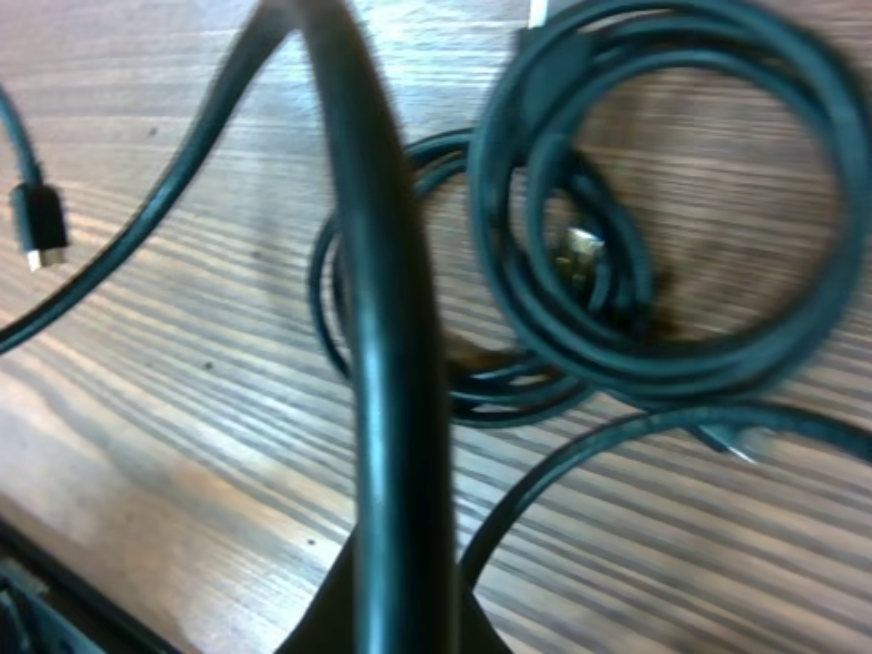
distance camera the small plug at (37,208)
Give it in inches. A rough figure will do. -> approximately 7 inches
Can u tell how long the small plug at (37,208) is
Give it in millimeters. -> approximately 26 millimeters
